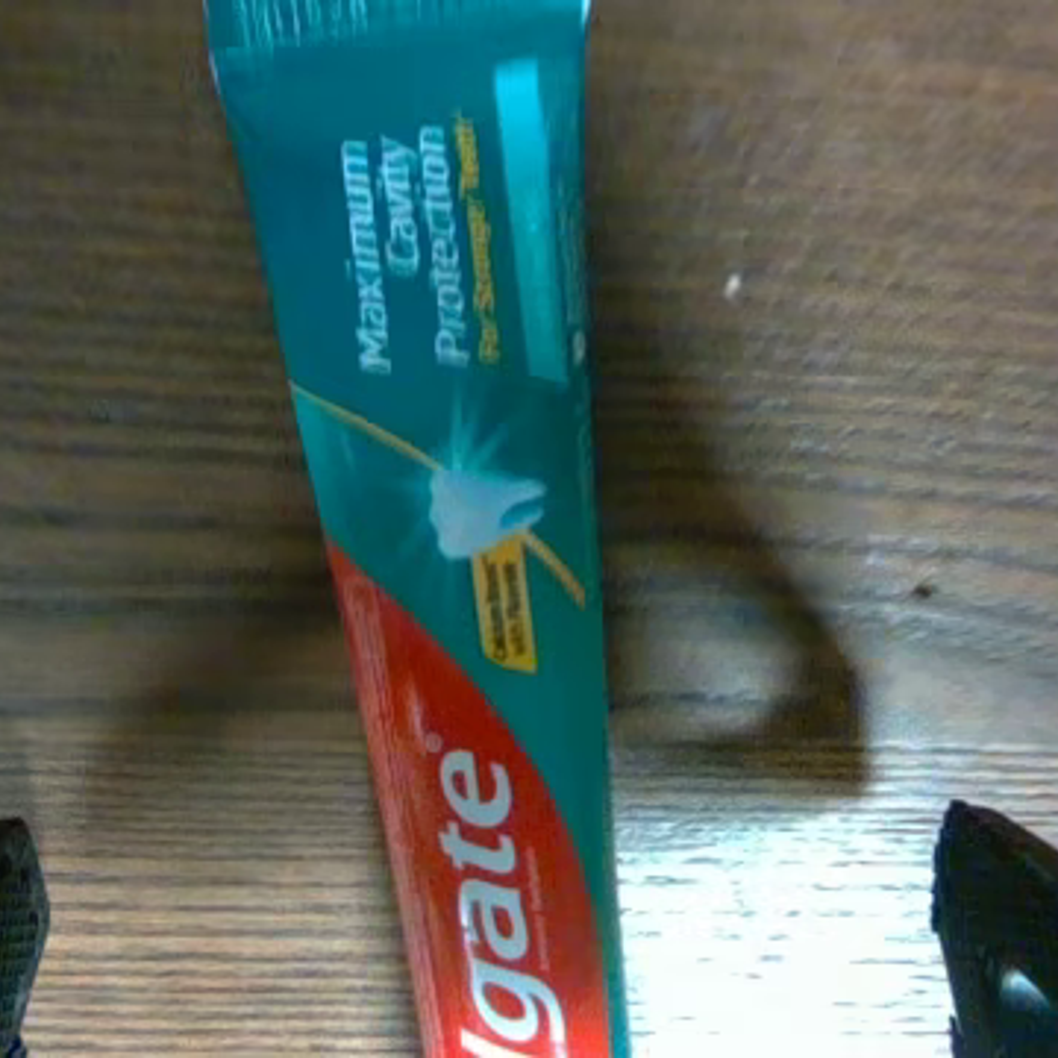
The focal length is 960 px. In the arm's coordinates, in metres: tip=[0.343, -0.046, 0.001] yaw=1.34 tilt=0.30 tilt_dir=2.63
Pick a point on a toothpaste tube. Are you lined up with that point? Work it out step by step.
Toothpaste tube: pixel (407, 101)
Going straight down, the gripper lands at: (451, 876)
Offset right in the image: about -0.005 m
Offset up in the image: about 0.073 m
Image right, in the arm's axes = (cos(yaw), sin(yaw)) = (cos(1.34), sin(1.34)) = (0.229, 0.973)
Image up, in the arm's axes = (-sin(yaw), cos(yaw)) = (-0.973, 0.229)
Move = offset right * image right + offset up * image up = -0.005 * (0.229, 0.973) + 0.073 * (-0.973, 0.229) = (-0.072, 0.012) m
Goal = tip + move = (0.343, -0.046) + (-0.072, 0.012) = (0.271, -0.034) m
Distance to move = sqrt((-0.072)^2 + 0.012^2) = 0.073 m
Lined up (within 0.02 m)? 0.073 >= 0.02, so no
